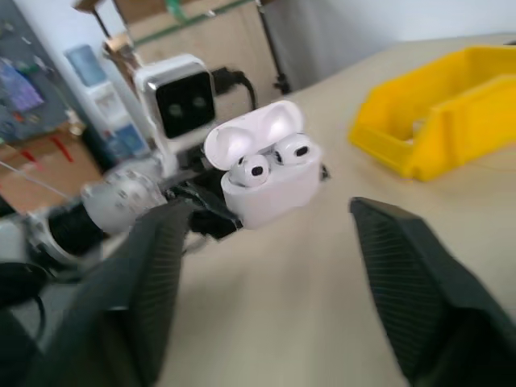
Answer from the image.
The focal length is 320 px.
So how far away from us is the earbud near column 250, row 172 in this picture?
~14.7 cm.

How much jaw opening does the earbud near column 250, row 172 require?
~1.9 cm.

